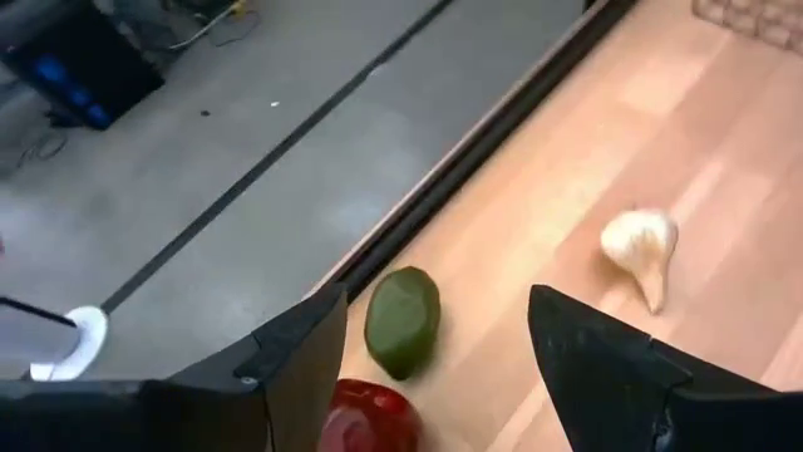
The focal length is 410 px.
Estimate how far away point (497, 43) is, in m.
1.702
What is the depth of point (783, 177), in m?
0.291
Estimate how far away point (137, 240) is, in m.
1.645
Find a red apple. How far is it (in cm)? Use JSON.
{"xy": [370, 421], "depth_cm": 22.3}
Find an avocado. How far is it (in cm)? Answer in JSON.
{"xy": [403, 319], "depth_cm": 26.5}
